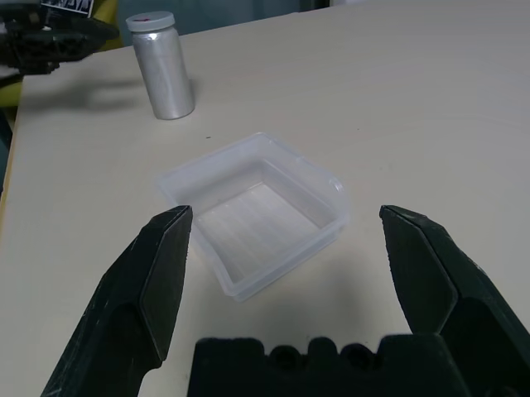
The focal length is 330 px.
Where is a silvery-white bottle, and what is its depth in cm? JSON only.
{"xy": [155, 36], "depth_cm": 33.5}
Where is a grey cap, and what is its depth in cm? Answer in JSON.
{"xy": [137, 24], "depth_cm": 32.7}
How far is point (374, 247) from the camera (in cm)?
22.2
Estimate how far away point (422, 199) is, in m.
0.25
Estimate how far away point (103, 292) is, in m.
0.08
